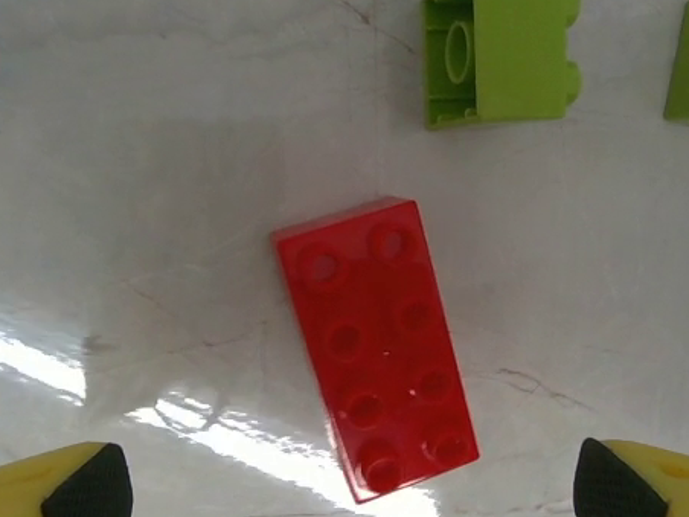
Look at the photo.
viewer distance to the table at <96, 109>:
130 mm
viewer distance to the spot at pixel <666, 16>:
154 mm
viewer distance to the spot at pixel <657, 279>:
165 mm
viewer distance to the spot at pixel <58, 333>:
136 mm
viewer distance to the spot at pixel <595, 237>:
159 mm
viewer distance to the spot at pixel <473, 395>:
159 mm
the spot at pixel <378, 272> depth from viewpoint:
127 mm
